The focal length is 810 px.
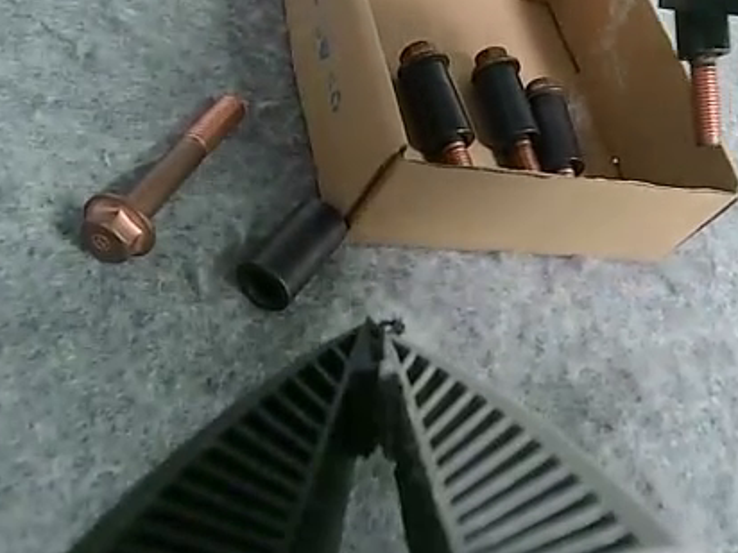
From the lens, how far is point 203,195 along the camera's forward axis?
9.94 inches

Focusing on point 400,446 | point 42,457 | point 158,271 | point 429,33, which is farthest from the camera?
point 429,33

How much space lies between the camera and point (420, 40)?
13.22 inches

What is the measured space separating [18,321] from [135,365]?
0.03m

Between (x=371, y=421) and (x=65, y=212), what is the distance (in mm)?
144

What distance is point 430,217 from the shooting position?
26.0 cm

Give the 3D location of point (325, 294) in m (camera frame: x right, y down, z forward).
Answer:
(-0.014, 0.005, 0.253)

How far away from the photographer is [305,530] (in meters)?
0.10

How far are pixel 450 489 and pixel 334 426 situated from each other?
0.02 metres

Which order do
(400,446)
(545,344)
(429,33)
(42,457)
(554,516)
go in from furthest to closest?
(429,33)
(545,344)
(42,457)
(400,446)
(554,516)

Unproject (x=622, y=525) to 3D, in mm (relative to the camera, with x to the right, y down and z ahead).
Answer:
(26, 26, 84)

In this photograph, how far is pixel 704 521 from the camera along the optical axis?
0.865ft

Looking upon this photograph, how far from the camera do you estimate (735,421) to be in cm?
29.7

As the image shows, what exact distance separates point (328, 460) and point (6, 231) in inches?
5.93

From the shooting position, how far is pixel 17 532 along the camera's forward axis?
18.8 centimetres

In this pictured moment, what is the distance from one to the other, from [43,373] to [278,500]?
0.13m

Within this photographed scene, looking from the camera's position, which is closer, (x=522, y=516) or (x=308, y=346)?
(x=522, y=516)

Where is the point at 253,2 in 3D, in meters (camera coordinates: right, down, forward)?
(-0.044, -0.105, 0.307)

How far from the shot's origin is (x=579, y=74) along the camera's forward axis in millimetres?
370

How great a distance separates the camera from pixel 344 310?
0.25m

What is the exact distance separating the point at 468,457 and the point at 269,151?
191mm

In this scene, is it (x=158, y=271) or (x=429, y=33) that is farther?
(x=429, y=33)

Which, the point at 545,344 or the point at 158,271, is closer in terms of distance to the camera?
the point at 158,271
